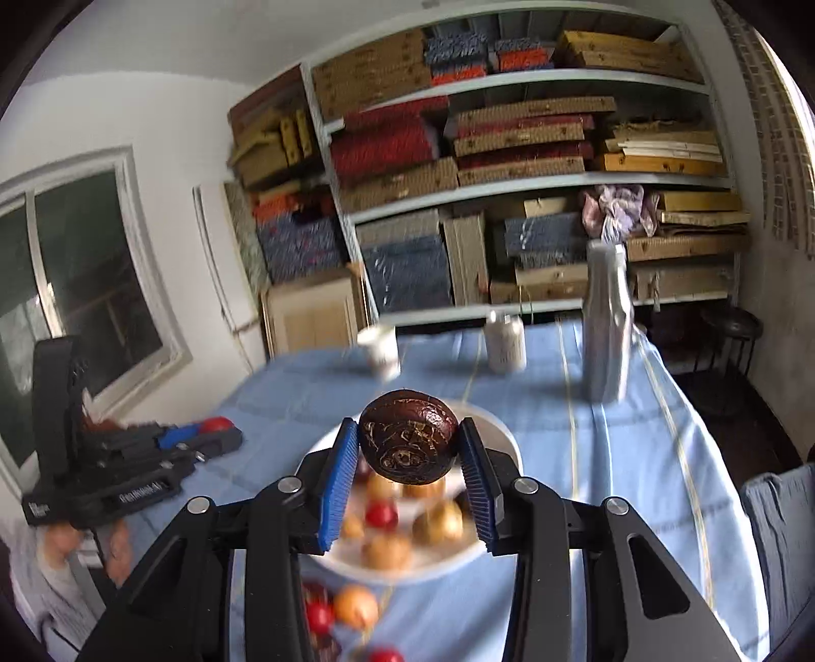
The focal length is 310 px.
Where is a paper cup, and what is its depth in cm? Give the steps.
Pixel: (377, 341)
Opposite edges: (374, 325), (382, 380)
Size in the image = √((382 - 374)² + (380 - 325)²) = 56 px
Real size ≈ 10.4 cm
Distance = focal length × real size / size in the image = 310 × 10.4 / 56 = 57.6 cm
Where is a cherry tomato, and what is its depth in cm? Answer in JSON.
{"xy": [380, 513], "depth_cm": 27.0}
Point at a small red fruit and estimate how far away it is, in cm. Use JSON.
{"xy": [216, 423], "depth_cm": 18.8}
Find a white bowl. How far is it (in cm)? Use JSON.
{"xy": [434, 561], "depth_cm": 22.4}
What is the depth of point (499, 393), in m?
0.450
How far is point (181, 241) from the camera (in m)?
1.166
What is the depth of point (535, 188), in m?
1.049
